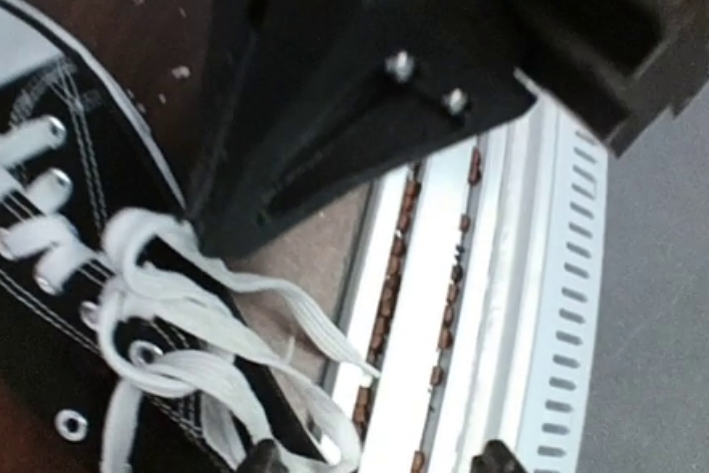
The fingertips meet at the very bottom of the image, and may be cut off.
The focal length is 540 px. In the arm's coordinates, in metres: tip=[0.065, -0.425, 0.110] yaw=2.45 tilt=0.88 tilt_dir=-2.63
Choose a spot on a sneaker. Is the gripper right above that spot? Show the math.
Sneaker: at (31, 189)
Going straight down, the gripper lands at: (293, 437)
Offset right in the picture: about -0.084 m
Offset up in the picture: about 0.062 m
Picture right, in the arm's axes = (cos(yaw), sin(yaw)) = (cos(2.45), sin(2.45)) = (-0.770, 0.638)
Picture up, in the arm's axes = (-sin(yaw), cos(yaw)) = (-0.638, -0.770)
Move = offset right * picture right + offset up * picture up = -0.084 * (-0.770, 0.638) + 0.062 * (-0.638, -0.770) = (0.025, -0.101) m
Goal = tip + move = (0.065, -0.425) + (0.025, -0.101) = (0.090, -0.526) m
Distance to move = sqrt(0.025^2 + (-0.101)^2) = 0.104 m
Lined up (within 0.02 m)? 0.104 >= 0.02, so no
